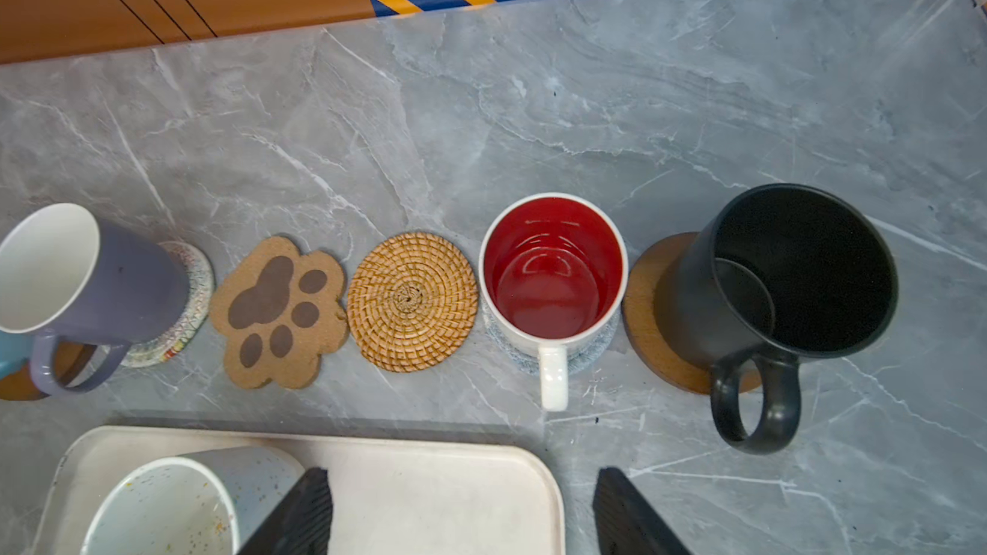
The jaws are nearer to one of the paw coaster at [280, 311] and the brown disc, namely the brown disc.
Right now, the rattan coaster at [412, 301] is 0.233 m from the gripper tips.
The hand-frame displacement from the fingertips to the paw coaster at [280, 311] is 0.152 m left, 0.101 m down and 0.220 m forward.
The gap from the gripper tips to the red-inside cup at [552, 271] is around 0.226 m.
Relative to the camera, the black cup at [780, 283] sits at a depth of 0.262 m.
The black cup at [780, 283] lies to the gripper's right.
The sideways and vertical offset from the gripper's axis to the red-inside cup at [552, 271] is 0.067 m right and 0.059 m down.
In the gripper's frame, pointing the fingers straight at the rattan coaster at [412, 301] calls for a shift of 0.041 m left and 0.087 m down.
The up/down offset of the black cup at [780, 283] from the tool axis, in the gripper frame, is 0.044 m down.
